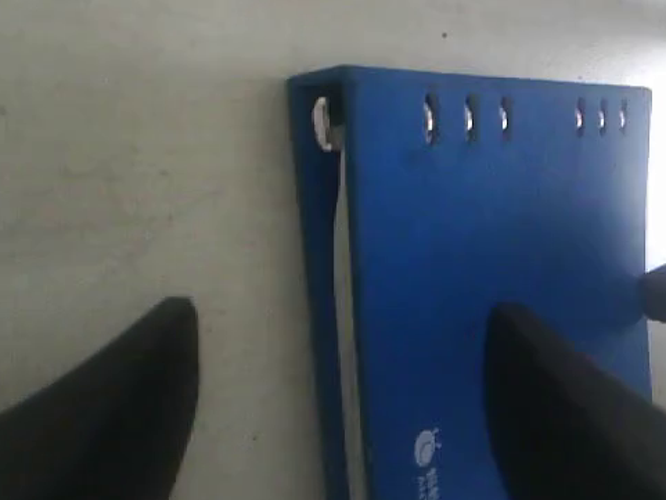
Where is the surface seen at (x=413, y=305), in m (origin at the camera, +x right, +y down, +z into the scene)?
(0.018, 0.013, 0.157)

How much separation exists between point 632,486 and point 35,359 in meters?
0.105

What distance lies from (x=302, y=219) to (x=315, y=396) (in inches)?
1.80

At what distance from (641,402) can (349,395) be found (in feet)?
0.256

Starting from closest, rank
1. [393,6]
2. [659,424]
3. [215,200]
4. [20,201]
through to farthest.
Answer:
[659,424] < [20,201] < [215,200] < [393,6]

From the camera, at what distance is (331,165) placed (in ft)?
0.534

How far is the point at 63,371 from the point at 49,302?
0.013m

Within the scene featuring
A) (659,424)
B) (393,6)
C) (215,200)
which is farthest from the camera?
(393,6)

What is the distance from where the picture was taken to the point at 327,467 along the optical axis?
17.6 centimetres

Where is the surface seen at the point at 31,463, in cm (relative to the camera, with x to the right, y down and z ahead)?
(-2.8, 2.0, 6.7)

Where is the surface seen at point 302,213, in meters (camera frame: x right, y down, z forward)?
(-0.008, -0.009, 0.172)

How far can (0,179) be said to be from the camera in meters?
0.127

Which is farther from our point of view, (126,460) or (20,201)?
(20,201)

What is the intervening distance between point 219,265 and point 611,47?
0.231m

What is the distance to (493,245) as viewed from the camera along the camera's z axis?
17.7 cm

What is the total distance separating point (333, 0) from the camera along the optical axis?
183 millimetres

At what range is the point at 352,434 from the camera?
0.156 metres

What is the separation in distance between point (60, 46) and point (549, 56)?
19.3 centimetres

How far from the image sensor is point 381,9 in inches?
7.74

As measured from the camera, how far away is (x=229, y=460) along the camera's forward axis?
160 mm

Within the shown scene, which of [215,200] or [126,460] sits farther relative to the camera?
[215,200]

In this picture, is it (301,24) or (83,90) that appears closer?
(83,90)

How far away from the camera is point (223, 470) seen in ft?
0.521
